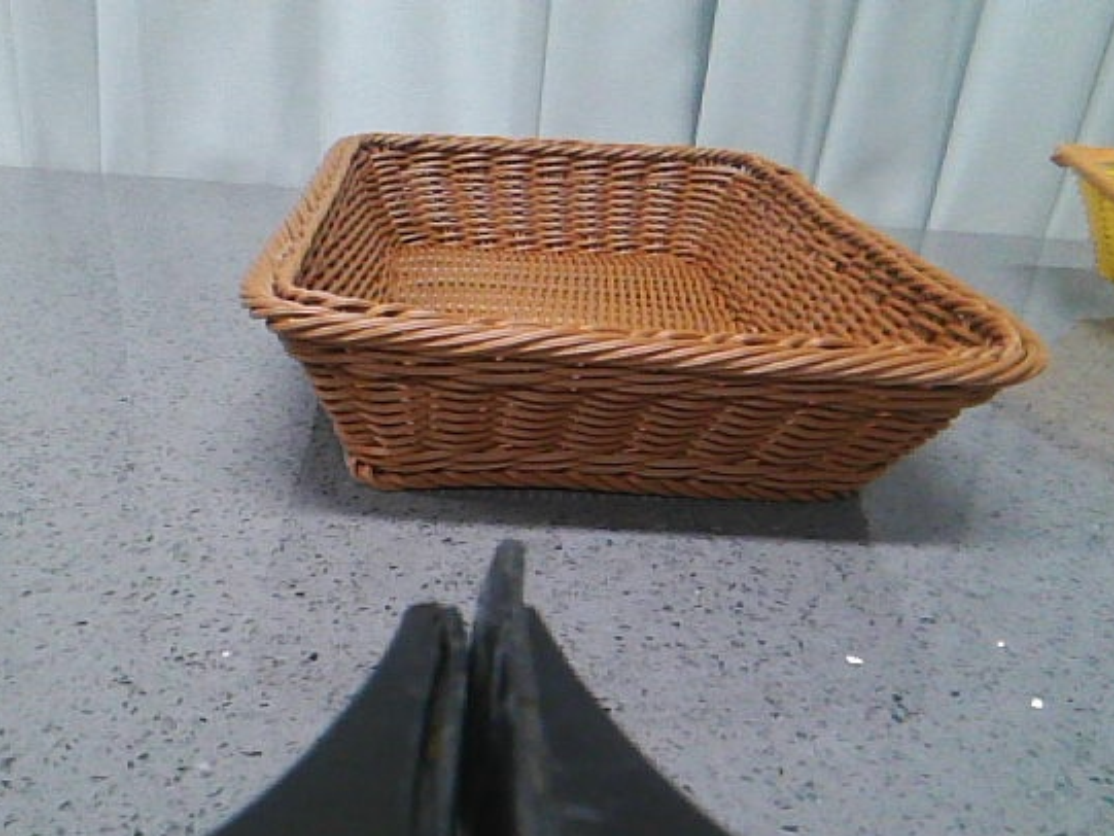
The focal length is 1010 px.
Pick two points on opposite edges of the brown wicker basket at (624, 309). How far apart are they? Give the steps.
Actual span ≈ 23.5 cm
Opposite edges: (247, 307), (1027, 328)
Span in pixels = √((1027 − 247)² + (328 − 307)²) = 780 px
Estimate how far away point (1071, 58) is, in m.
0.723
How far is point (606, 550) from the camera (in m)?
0.304
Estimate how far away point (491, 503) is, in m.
0.325
